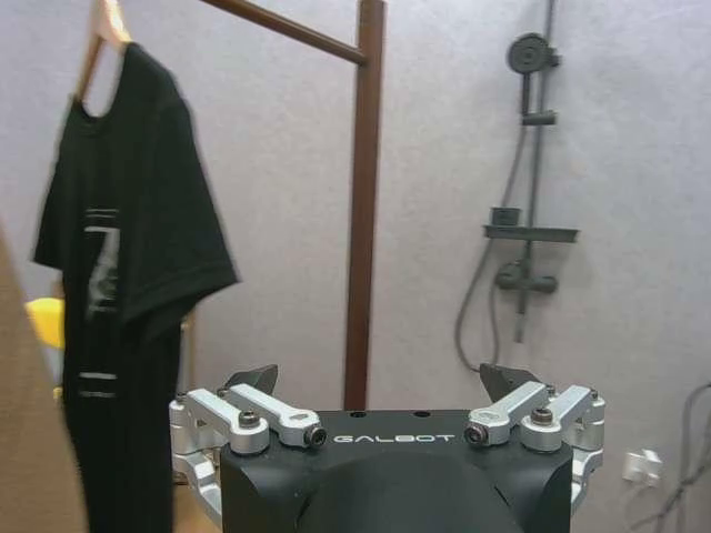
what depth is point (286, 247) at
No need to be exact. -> approx. 66 inches
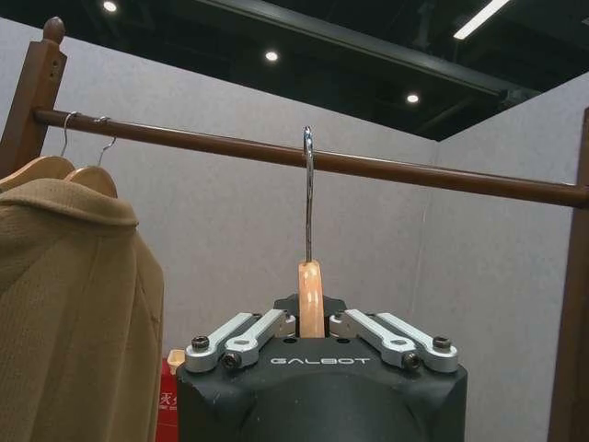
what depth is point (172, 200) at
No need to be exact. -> approx. 35 inches
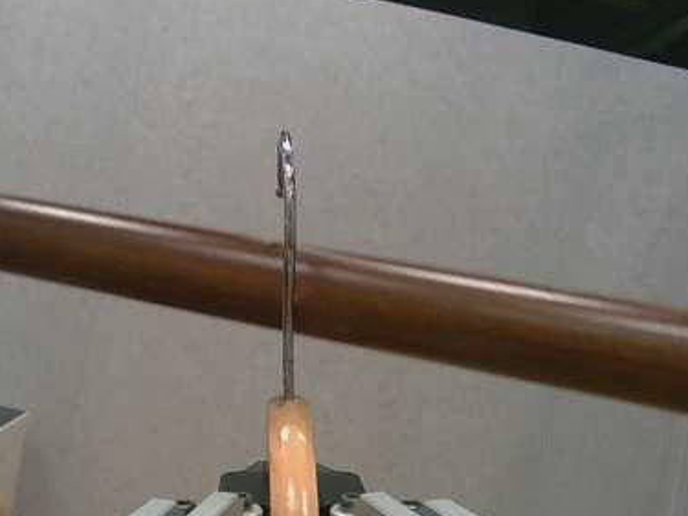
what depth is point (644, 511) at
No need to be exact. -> approx. 36 inches
